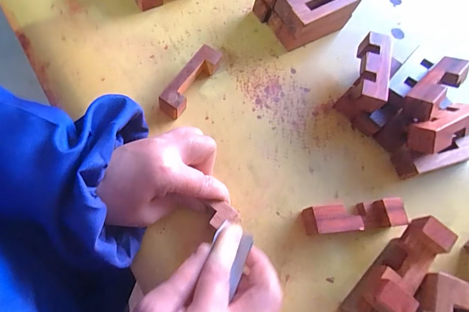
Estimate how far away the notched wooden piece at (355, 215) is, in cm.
26.3
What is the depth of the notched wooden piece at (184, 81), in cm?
31.0
